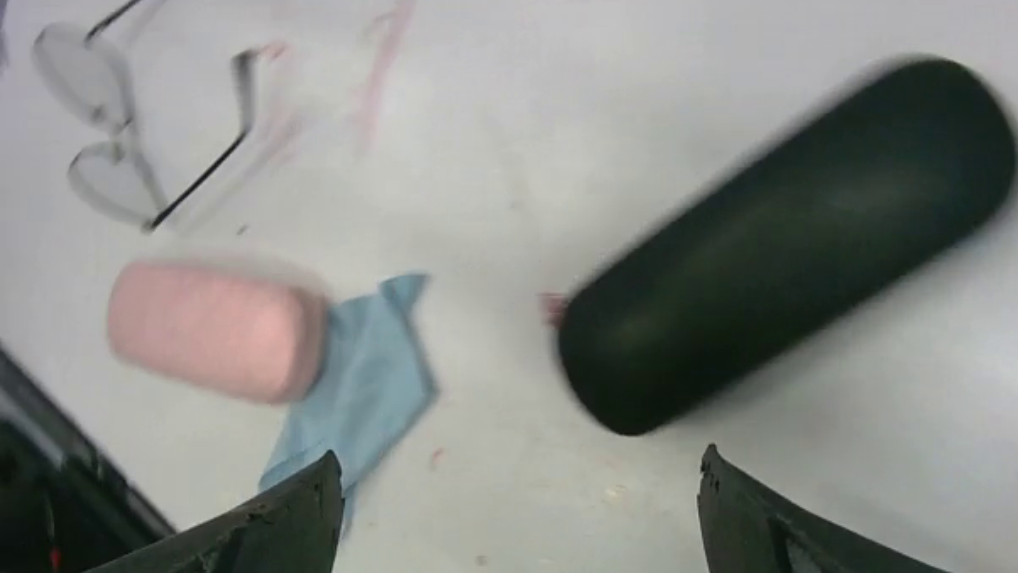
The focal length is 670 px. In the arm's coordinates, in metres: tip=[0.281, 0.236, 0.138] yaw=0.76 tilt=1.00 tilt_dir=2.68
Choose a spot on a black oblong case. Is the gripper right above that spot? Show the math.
Black oblong case: at (903, 168)
Where the gripper would land: (678, 449)
Error right in the image: about 0.080 m
Error up in the image: about 0.084 m
Image right, in the arm's axes = (cos(yaw), sin(yaw)) = (cos(0.76), sin(0.76)) = (0.725, 0.689)
Image up, in the arm's axes = (-sin(yaw), cos(yaw)) = (-0.689, 0.725)
Move = error right * image right + error up * image up = 0.080 * (0.725, 0.689) + 0.084 * (-0.689, 0.725) = (0.000, 0.116) m
Goal = tip + move = (0.281, 0.236) + (0.000, 0.116) = (0.281, 0.352) m
Distance to move = sqrt(0.000^2 + 0.116^2) = 0.116 m
Lined up (within 0.02 m)? 0.116 >= 0.02, so no
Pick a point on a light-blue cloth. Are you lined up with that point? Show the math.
Light-blue cloth: at (374, 387)
Where the gripper would land: (678, 449)
Error right in the image: about -0.146 m
Error up in the image: about 0.028 m
Image right, in the arm's axes = (cos(yaw), sin(yaw)) = (cos(0.76), sin(0.76)) = (0.725, 0.689)
Image up, in the arm's axes = (-sin(yaw), cos(yaw)) = (-0.689, 0.725)
Move = error right * image right + error up * image up = -0.146 * (0.725, 0.689) + 0.028 * (-0.689, 0.725) = (-0.125, -0.080) m
Goal = tip + move = (0.281, 0.236) + (-0.125, -0.080) = (0.156, 0.156) m
Distance to move = sqrt((-0.125)^2 + (-0.080)^2) = 0.148 m
Lined up (within 0.02 m)? 0.148 >= 0.02, so no
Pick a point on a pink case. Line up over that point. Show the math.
Pink case: at (234, 333)
Where the gripper would land: (678, 449)
Error right in the image: about -0.213 m
Error up in the image: about 0.056 m
Image right, in the arm's axes = (cos(yaw), sin(yaw)) = (cos(0.76), sin(0.76)) = (0.725, 0.689)
Image up, in the arm's axes = (-sin(yaw), cos(yaw)) = (-0.689, 0.725)
Move = error right * image right + error up * image up = -0.213 * (0.725, 0.689) + 0.056 * (-0.689, 0.725) = (-0.193, -0.106) m
Goal = tip + move = (0.281, 0.236) + (-0.193, -0.106) = (0.088, 0.130) m
Distance to move = sqrt((-0.193)^2 + (-0.106)^2) = 0.220 m
Lined up to begin with (within 0.02 m)? 0.220 >= 0.02, so no
